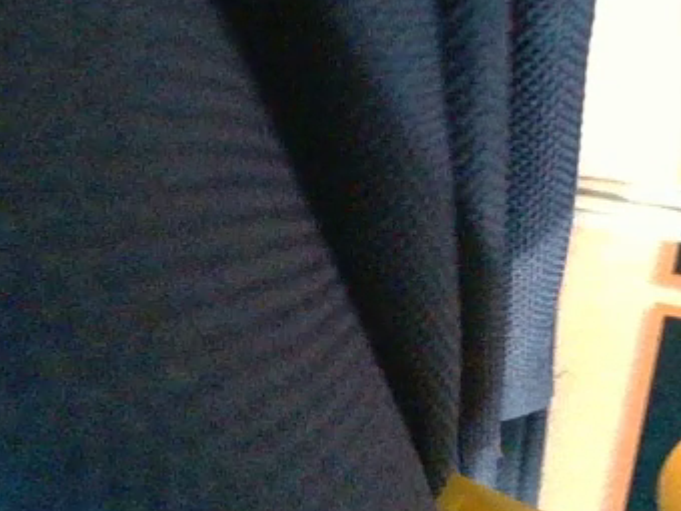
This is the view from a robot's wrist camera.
The photo places point (637, 433) at a depth of 0.737 meters.
Measured from the camera, point (647, 409) is 0.742 meters away.
By my estimate, point (617, 447) is 0.738 meters from the camera.
The camera is separated from point (567, 415) by 0.763 meters.
Point (633, 343) lies at roughly 0.765 meters from the camera.
For point (599, 365) versus point (609, 13), closer to the camera is point (609, 13).
The estimated distance from point (567, 415) to point (647, 409) is 0.074 meters.
